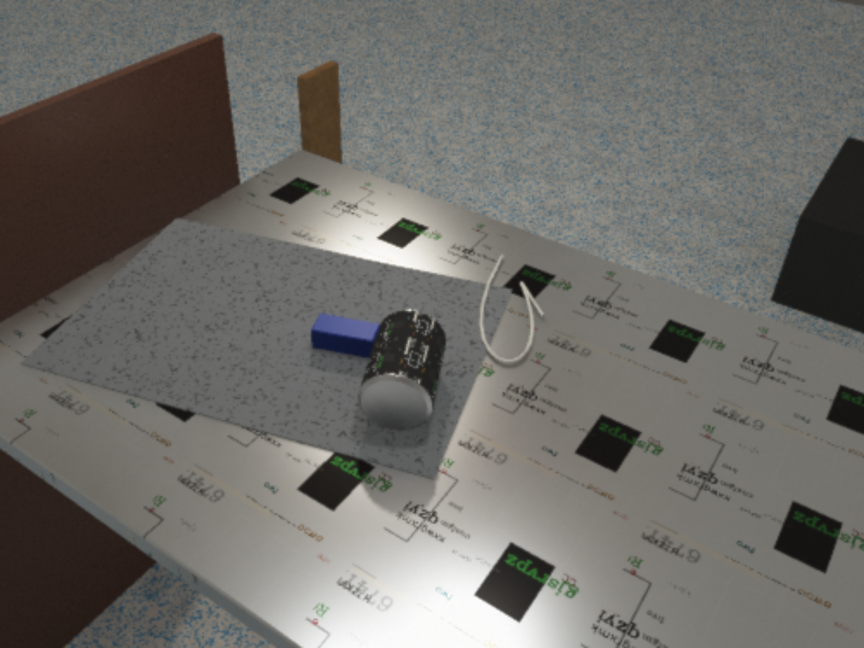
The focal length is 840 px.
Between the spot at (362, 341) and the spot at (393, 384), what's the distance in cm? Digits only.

12.3

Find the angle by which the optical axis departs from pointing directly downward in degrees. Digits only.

51

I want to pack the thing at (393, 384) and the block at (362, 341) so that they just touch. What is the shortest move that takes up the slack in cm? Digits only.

0.7

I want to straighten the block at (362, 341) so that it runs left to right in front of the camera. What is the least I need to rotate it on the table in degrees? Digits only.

13

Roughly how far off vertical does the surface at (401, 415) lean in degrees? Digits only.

0

